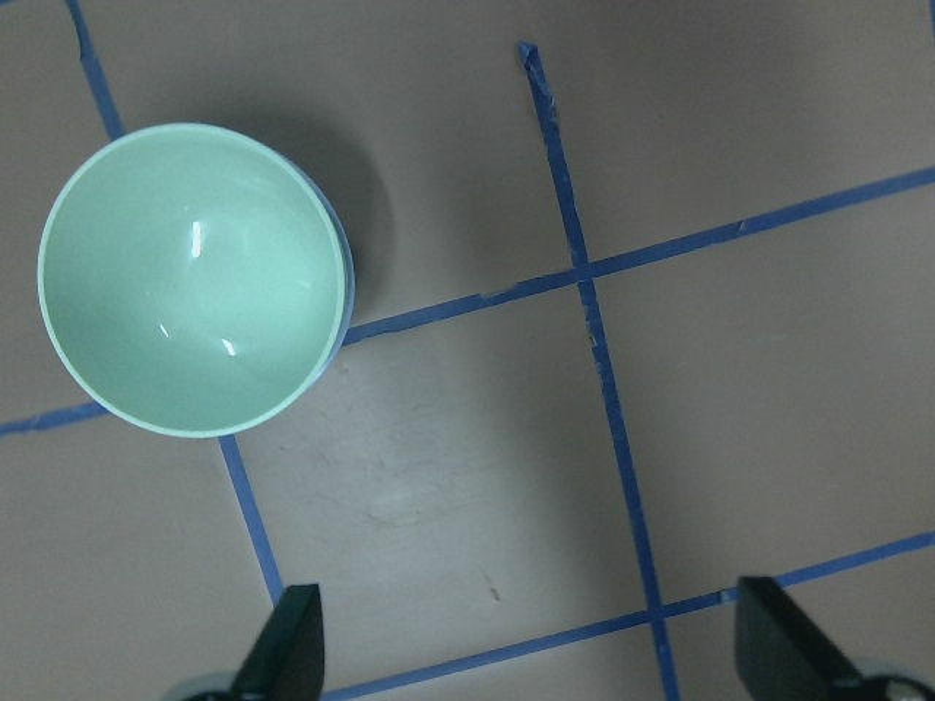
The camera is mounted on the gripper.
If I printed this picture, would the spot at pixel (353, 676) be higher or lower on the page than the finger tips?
lower
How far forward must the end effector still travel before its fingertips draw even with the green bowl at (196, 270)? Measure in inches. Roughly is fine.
9 in
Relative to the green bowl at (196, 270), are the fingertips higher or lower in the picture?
lower
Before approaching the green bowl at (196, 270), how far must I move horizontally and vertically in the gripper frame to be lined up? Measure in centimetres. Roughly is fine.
left 17 cm / up 8 cm
